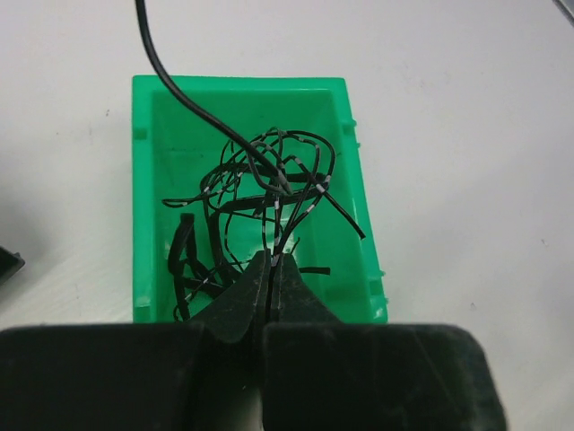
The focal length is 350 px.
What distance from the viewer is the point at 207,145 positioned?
24.5 cm

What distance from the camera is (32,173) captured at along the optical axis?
235 mm

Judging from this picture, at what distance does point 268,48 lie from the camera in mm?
291

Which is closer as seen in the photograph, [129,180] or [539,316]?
[129,180]

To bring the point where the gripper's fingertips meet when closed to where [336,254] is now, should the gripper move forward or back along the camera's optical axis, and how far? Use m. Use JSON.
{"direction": "forward", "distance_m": 0.057}

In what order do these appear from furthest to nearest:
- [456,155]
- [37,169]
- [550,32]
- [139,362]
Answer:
[550,32] > [456,155] > [37,169] > [139,362]

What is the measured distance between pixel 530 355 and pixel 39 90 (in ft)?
1.350

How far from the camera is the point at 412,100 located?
30.2 centimetres

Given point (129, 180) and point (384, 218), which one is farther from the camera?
point (384, 218)

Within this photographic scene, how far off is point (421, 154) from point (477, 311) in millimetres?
130

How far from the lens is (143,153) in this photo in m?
0.172

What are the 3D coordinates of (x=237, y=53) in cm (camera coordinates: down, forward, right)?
(-13.6, 28.4, -4.3)

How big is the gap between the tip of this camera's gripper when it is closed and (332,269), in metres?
0.073

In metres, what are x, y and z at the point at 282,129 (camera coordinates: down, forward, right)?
(-0.057, 0.221, -0.005)

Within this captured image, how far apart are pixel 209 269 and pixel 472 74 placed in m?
0.292

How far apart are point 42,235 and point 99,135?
7.8 centimetres

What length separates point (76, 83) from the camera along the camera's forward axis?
256mm

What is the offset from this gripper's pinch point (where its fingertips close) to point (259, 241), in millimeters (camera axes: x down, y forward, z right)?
(-2, 98, -15)

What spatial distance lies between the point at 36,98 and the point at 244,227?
0.576ft

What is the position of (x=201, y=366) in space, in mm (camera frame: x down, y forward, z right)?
(17, 41, -10)

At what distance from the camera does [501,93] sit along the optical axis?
32.1cm

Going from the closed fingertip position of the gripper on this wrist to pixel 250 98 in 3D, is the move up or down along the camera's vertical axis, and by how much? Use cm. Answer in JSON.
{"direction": "up", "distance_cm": 8.4}

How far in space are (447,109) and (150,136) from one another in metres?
0.252

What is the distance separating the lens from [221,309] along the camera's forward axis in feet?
0.284

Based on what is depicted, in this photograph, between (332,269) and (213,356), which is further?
(332,269)

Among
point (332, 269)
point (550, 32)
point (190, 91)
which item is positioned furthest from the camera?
point (550, 32)

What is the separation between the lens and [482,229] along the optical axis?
28.2cm
